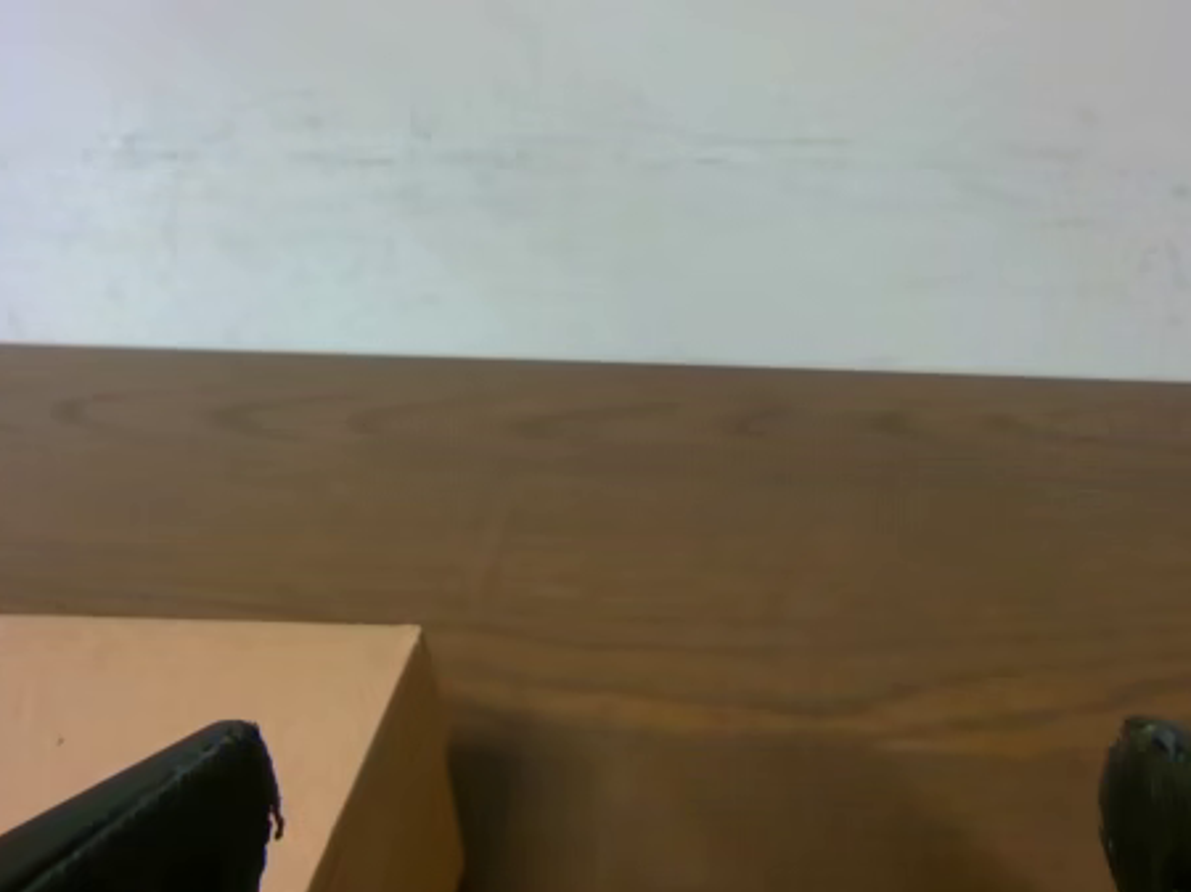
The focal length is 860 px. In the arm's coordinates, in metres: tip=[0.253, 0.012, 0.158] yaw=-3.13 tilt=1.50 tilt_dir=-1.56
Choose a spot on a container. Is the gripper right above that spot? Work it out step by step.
Container: at (104, 729)
Where the gripper would land: below the image
Gap right in the image ≈ -0.136 m
Gap up in the image ≈ 0.079 m
Image right, in the arm's axes = (cos(yaw), sin(yaw)) = (cos(-3.13), sin(-3.13)) = (-1.000, -0.012)
Image up, in the arm's axes = (-sin(yaw), cos(yaw)) = (0.012, -1.000)
Move = gap right · image right + gap up · image up = -0.136 · (-1.000, -0.012) + 0.079 · (0.012, -1.000) = (0.137, -0.077) m
New position = tip + move = (0.253, 0.012) + (0.137, -0.077) = (0.390, -0.065) m
Length of the move = √(0.137² + (-0.077)²) = 0.157 m
Lined up (within 0.02 m)? 0.157 ≥ 0.02, so no
